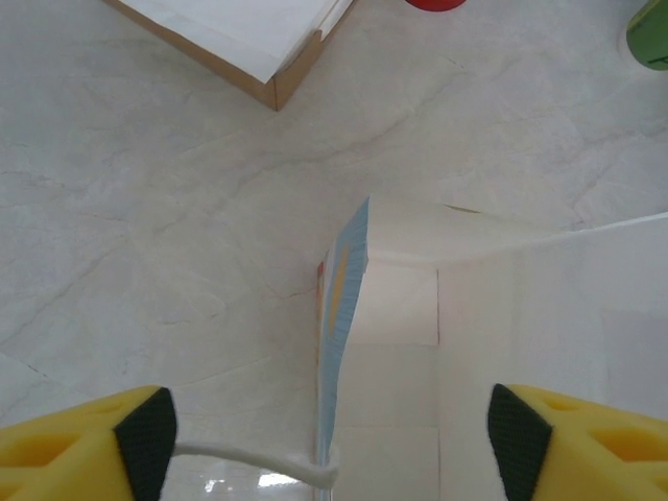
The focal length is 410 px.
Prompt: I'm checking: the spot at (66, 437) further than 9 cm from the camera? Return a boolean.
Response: False

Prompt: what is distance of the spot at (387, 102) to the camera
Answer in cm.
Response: Around 39.3 cm.

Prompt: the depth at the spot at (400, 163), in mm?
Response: Roughly 386 mm from the viewpoint.

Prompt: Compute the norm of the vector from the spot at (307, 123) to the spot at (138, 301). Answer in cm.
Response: About 22.0 cm.

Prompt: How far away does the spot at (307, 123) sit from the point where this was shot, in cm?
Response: Looks like 38.4 cm.

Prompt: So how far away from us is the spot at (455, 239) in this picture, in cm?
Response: Depth: 38.1 cm.

